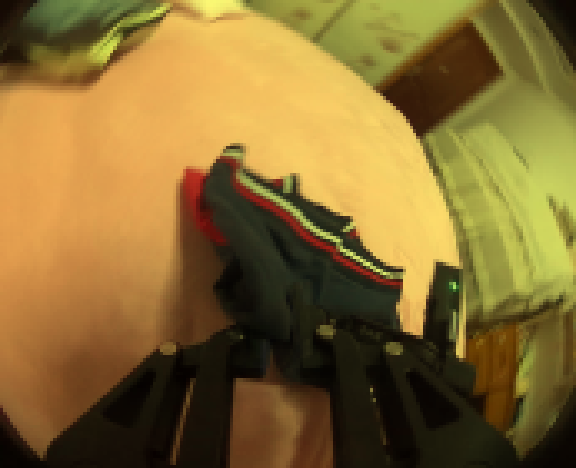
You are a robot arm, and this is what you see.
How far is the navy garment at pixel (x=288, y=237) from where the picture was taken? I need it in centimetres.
The camera is 26.8cm from the navy garment at pixel (x=288, y=237).
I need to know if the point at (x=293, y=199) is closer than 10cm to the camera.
Nope
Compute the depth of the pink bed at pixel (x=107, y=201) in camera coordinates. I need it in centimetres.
Roughly 18.2cm.
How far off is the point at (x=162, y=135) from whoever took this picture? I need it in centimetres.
Its depth is about 25.0cm.
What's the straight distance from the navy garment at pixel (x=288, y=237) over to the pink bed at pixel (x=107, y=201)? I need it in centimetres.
Roughly 21.6cm in a straight line.
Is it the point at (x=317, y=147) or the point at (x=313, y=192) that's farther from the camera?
The farther one is the point at (x=317, y=147).
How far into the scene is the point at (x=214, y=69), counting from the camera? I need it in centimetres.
37.6cm or so.
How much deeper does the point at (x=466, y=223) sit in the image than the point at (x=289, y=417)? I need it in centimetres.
About 102.6cm.
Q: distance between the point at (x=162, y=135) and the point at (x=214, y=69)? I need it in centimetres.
26.3cm or so.
